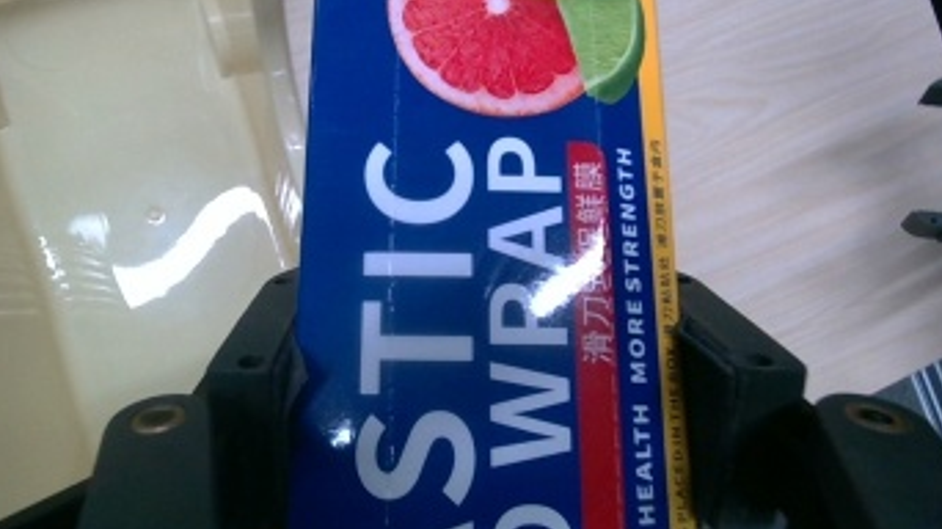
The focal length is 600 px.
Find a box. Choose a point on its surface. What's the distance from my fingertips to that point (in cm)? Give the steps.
Where the fingertips would meet: pixel (467, 310), depth ≈ 11.4 cm
Box: pixel (491, 469), depth ≈ 7.9 cm
Forward = object depth − fingertip depth = 7.9 − 11.4 = -3.5 cm
Right of the fingertips ≈ 0.0 cm
Down from the fingertips ≈ 1.9 cm
Distance = √(forward² + right² + down²) = √((-3.5)² + 0.0² + 1.9²) = 4.0 cm
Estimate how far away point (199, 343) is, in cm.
35.2
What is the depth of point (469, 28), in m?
0.092
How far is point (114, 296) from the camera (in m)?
0.342
